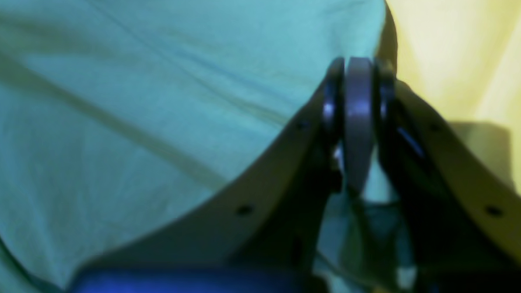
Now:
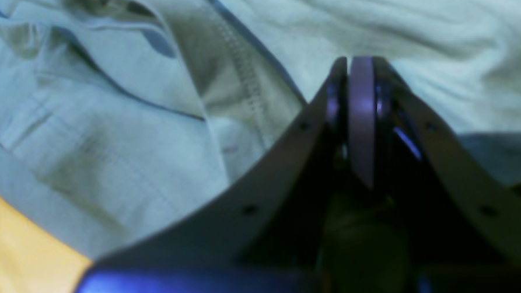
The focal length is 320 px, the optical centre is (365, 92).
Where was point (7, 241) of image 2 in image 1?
out of view
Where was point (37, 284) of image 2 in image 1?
out of view
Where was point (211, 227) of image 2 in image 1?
on the gripper
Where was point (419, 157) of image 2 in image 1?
on the gripper
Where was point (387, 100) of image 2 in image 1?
on the gripper
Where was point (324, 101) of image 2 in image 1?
on the gripper
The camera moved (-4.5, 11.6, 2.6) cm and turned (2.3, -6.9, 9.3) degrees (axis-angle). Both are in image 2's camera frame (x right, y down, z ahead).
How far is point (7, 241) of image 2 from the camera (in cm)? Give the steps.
In image 1: out of view, so can't triangulate
Estimated depth ≈ 14.6 cm
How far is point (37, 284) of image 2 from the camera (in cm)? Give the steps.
In image 1: out of view, so can't triangulate
Estimated depth ≈ 14.3 cm
